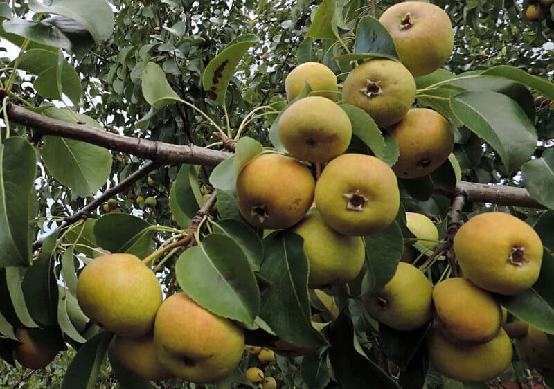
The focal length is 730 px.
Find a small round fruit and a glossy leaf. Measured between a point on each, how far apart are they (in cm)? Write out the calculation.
Small round fruit: at (498, 252), depth ≈ 47.1 cm
Glossy leaf: at (219, 278), depth ≈ 46.2 cm
Offset in the image plane ≈ 17.9 cm
Depth offset = 47.1 - 46.2 = 0.9 cm
Total distance = sqrt(offset in the image plane^2 + depth offset^2) = sqrt(17.9^2 + 0.9^2) = 17.9 cm
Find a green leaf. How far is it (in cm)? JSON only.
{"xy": [287, 291], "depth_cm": 46.5}
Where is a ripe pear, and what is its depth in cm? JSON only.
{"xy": [196, 341], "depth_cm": 43.9}
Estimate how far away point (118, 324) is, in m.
0.45
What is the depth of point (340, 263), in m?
0.46
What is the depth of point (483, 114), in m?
0.50
